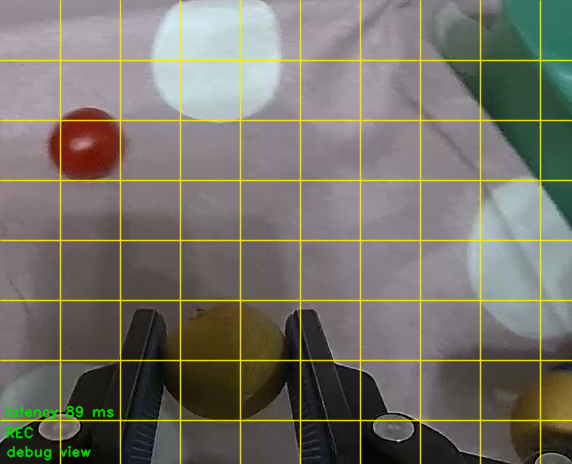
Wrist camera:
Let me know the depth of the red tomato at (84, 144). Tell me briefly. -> Approximately 19.7cm.
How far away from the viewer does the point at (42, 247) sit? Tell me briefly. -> Somewhere near 19.0cm.
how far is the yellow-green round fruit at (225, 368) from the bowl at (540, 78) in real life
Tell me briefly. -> Roughly 19.1cm.
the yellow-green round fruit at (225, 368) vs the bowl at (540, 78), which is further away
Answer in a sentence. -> That would be the bowl.
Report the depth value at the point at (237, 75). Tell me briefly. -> About 25.9cm from the camera.
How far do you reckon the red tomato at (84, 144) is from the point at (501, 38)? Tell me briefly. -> Roughly 20.2cm.
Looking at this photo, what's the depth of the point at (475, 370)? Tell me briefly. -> Maybe 20.5cm.
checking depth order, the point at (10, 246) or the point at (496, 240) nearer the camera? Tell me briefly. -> The point at (10, 246).
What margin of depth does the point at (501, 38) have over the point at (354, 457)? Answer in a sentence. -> My estimate is 16.5cm.
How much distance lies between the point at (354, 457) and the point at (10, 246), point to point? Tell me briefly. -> Just about 15.9cm.
